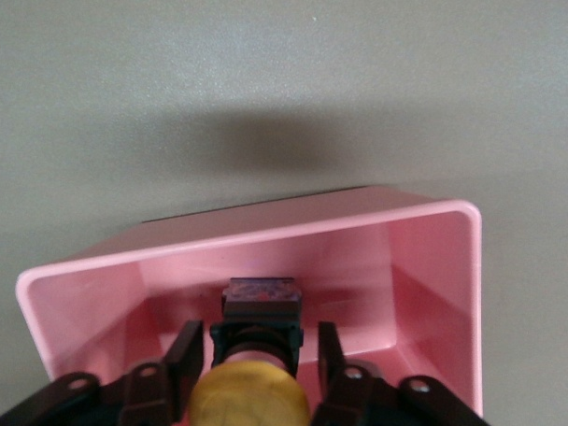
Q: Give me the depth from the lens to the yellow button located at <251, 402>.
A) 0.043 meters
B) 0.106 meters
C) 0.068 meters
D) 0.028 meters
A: B) 0.106 meters
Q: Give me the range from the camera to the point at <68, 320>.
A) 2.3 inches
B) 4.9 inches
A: B) 4.9 inches
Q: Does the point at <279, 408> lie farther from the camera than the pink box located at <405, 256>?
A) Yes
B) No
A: B) No
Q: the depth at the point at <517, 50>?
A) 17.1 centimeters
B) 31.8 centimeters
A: A) 17.1 centimeters
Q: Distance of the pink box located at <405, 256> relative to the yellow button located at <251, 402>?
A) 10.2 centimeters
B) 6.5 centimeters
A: A) 10.2 centimeters
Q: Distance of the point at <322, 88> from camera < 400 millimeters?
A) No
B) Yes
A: B) Yes
